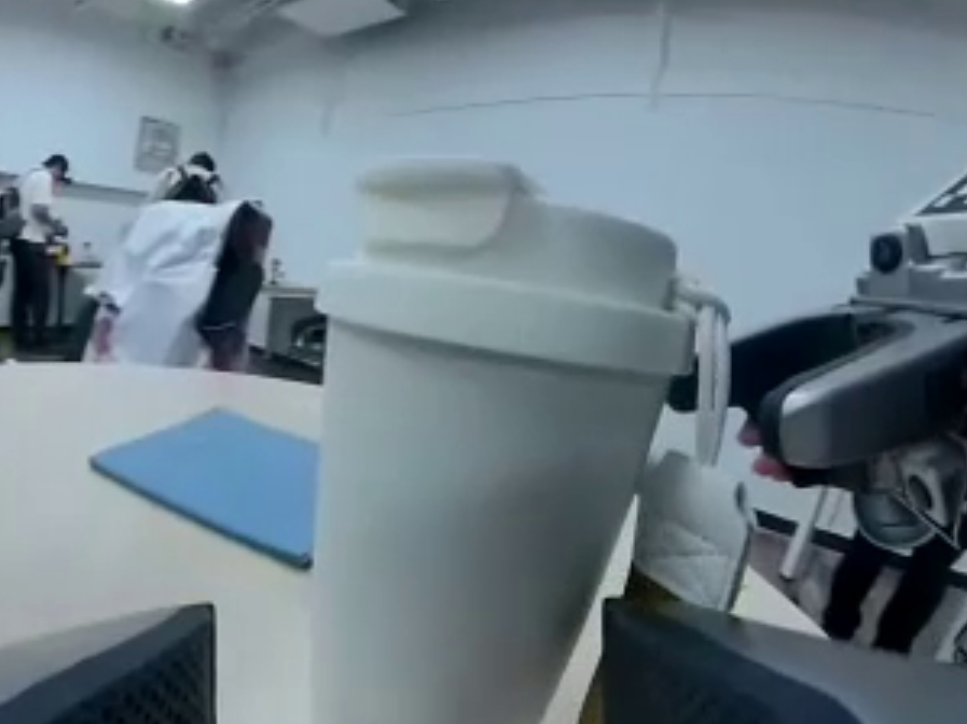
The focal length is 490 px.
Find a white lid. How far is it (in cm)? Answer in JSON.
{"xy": [464, 260], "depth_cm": 8.2}
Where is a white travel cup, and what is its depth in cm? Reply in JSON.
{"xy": [506, 353], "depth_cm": 7.9}
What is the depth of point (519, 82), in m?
2.895
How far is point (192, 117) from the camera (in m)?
4.541
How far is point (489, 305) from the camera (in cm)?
7.7
